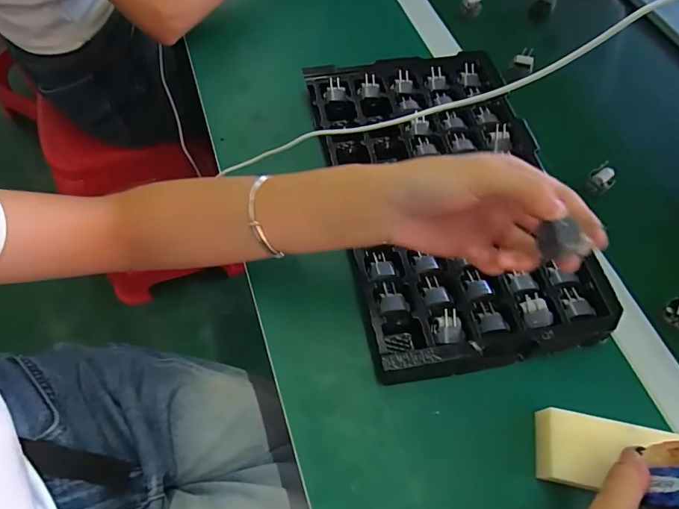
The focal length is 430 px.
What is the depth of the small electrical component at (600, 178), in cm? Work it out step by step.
Opposite edges: (587, 189), (615, 169)
Real size ~ 3.7 cm
Size in pixels = sqrt((615 - 587)**2 + (189 - 169)**2) = 34 px
Distance = focal length * real size / size in pixels = 430 * 3.7 / 34 = 46.8 cm
